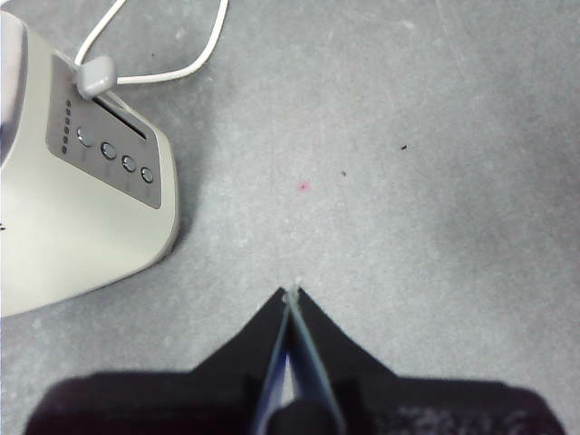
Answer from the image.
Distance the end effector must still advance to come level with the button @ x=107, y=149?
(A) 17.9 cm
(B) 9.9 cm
A
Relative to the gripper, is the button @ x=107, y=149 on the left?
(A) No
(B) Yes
B
